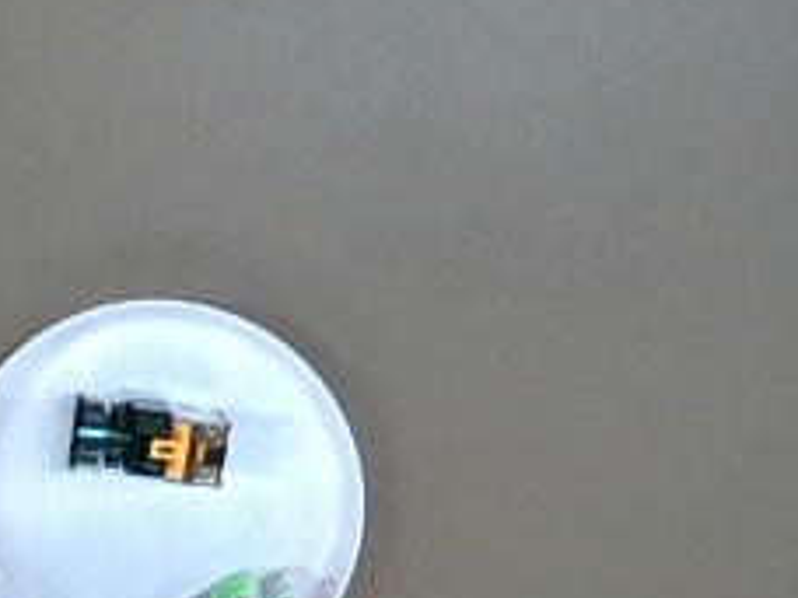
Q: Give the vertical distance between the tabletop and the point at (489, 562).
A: About 0.0 inches
